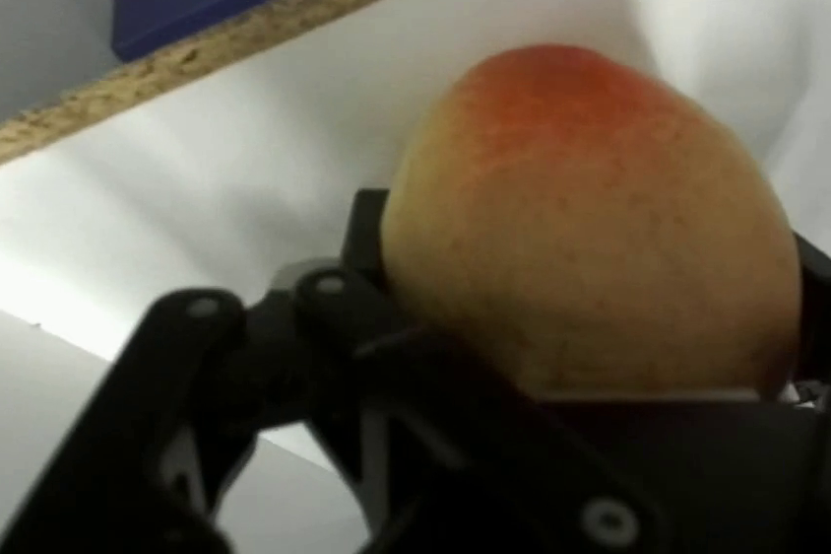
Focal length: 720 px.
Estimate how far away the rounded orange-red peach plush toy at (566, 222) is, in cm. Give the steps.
Real size ≈ 7.0 cm
Endpoints: (381, 222), (788, 222)
Size in the image = 788 − 381 = 407 px
Distance = focal length × real size ÷ size in the image = 720 × 7.0 ÷ 407 = 12.4 cm
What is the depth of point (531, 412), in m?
0.08
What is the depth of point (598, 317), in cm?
11.1
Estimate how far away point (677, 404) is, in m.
0.09
